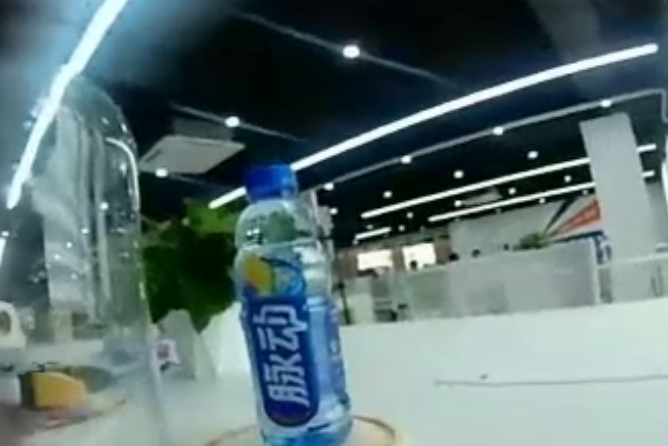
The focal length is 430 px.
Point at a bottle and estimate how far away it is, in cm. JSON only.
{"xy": [280, 264], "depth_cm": 28.3}
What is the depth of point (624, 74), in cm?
342.5
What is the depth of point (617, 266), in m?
2.666
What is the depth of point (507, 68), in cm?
342.2
